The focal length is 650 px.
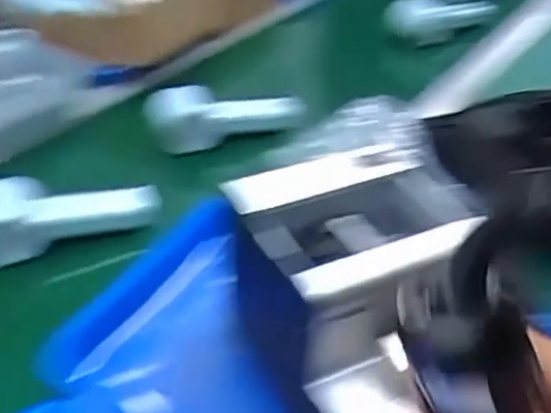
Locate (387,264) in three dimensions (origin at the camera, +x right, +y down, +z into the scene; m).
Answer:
(0.063, 0.033, 0.372)

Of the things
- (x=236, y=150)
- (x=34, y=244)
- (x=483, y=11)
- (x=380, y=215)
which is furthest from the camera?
(x=483, y=11)

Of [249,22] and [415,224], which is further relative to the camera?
[249,22]

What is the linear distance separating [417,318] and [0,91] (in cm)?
75.5

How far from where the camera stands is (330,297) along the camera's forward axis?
35.4 cm

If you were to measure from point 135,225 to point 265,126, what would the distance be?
24.5 centimetres

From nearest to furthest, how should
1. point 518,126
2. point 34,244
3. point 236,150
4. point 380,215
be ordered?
1. point 380,215
2. point 34,244
3. point 518,126
4. point 236,150

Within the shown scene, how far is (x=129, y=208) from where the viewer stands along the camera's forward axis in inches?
24.16

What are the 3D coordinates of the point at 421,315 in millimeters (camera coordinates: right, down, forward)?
(47, 35, 211)

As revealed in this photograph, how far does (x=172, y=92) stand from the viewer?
0.762 m

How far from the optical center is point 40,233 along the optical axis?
1.895 ft

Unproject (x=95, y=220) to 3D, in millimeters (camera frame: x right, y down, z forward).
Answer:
(-168, 13, 599)

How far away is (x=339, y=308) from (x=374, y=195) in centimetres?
10.4

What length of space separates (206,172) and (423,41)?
51.7cm

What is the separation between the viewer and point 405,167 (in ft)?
1.488

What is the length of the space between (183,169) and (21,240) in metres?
0.252

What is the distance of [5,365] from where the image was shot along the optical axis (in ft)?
1.825

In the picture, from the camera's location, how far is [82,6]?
2.975 ft

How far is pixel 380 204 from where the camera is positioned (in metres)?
0.437

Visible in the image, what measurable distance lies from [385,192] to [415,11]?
2.380ft

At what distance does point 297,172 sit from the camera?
45.1 centimetres

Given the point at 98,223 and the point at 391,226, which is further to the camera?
the point at 98,223
